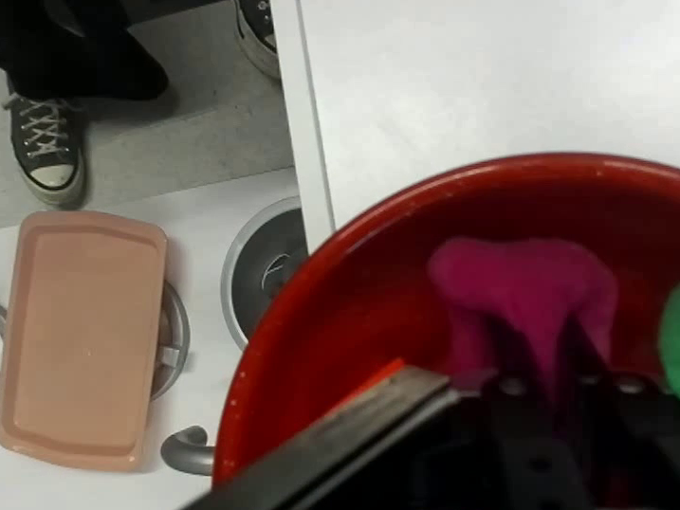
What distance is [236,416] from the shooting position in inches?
6.69

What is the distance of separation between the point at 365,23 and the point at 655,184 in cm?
11.3

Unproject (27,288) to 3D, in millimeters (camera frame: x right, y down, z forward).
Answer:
(-284, 32, 674)

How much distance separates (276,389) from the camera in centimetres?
17.7

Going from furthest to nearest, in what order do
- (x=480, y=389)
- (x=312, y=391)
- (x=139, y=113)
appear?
1. (x=139, y=113)
2. (x=312, y=391)
3. (x=480, y=389)

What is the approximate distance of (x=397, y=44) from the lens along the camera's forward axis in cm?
22.2

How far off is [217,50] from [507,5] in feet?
3.264

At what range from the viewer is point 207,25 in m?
1.154

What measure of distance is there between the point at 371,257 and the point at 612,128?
0.087m

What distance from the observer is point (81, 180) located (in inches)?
46.54

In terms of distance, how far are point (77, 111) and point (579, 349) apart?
1.166 m

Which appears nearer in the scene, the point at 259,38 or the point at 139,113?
the point at 259,38

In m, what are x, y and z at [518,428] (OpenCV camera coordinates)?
(0.028, 0.027, 0.106)

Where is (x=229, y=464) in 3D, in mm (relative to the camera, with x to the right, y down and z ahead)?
(-27, 51, 170)

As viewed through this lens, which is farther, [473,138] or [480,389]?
[473,138]

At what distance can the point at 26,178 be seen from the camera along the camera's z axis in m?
1.149

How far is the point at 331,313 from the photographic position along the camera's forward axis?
0.591 feet

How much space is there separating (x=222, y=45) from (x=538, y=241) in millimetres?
1051

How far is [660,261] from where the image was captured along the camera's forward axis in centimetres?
17.1

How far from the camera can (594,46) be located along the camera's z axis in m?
0.205

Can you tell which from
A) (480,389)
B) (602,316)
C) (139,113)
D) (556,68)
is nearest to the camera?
(480,389)

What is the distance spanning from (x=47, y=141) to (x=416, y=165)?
104.3 centimetres

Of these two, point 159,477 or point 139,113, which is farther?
point 139,113
